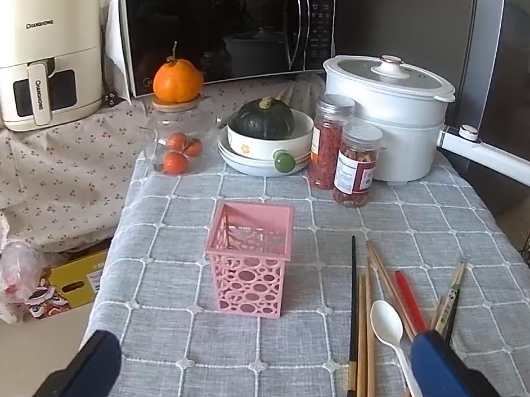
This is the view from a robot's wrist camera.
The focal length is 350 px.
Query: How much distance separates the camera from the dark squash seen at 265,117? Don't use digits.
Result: Fifty-four centimetres
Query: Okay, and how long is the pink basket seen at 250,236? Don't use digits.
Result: Twelve centimetres
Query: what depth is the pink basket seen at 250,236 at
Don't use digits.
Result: Thirty-five centimetres
